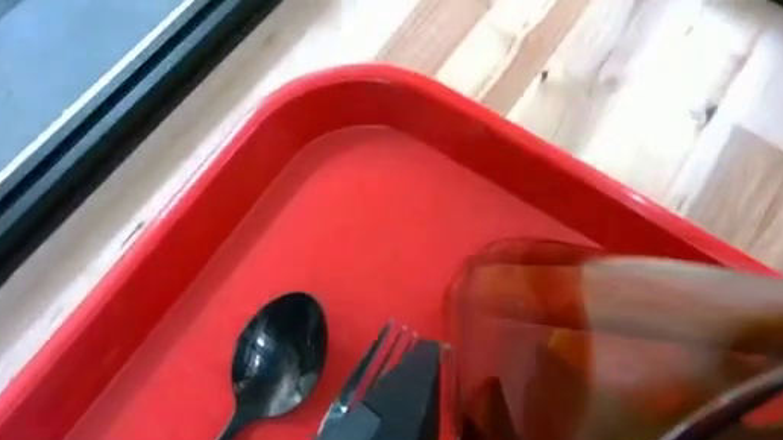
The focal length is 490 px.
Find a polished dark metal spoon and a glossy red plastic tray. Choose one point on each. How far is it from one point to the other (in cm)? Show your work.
Polished dark metal spoon: pixel (278, 357), depth ≈ 20.3 cm
Glossy red plastic tray: pixel (320, 198), depth ≈ 23.7 cm
Offset in the image plane ≈ 7.2 cm
Depth offset = 23.7 - 20.3 = 3.4 cm
Total distance = √(offset in the image plane² + depth offset²) = √(7.2² + 3.4²) = 8.0 cm
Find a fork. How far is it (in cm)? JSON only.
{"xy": [371, 364], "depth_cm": 21.5}
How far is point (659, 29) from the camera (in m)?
0.267
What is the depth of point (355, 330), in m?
0.220
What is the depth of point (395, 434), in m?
0.064
